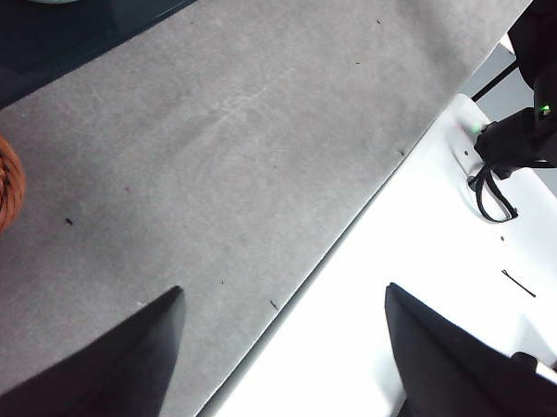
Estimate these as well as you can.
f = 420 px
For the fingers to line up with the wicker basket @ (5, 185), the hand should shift 0.142 meters to the left.
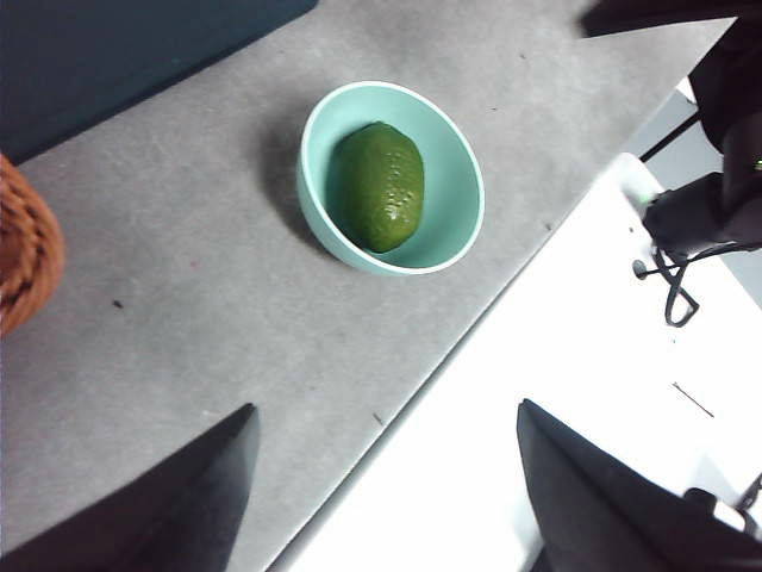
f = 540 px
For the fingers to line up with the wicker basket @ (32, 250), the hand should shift 0.139 meters to the left.
